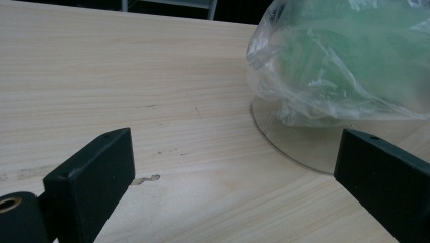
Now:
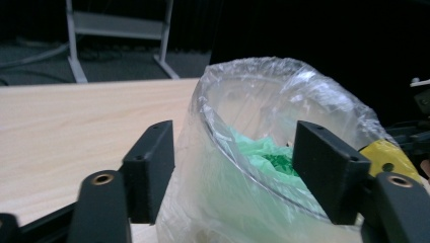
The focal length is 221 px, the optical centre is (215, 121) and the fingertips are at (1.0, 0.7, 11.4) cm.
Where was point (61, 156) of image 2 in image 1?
[111, 64]
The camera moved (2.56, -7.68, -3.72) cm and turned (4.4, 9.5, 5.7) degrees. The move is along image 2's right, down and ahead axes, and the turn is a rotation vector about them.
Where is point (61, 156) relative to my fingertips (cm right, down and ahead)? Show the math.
Same point in image 1: (111, 64)
Lens distortion: small
Without the rotation = (111, 64) rotated by (-4.4, -9.5, -5.7) degrees = (59, 90)
Disparity in y = 90 - 156 = -66 px
Pixels from centre = 90 - 121 = -31 px
Depth = (focal length × move down - pixels from centre × move ahead) / disparity = (221 × (-7.68) - (-31) × (-3.72)) / (-66) = (-1697.28 - 115.32) / (-66) = -1812.6 / (-66) = 27.5 cm
Right of the camera ≈ -19.3 cm
Down from the camera ≈ 4.4 cm
From the fingertips = (right, down, depth) - fingertips = (-19.3, 4.4, 27.5) - (1.0, 0.7, 11.4) = (-20.3, 3.7, 16.1) cm
Between the fingers? no
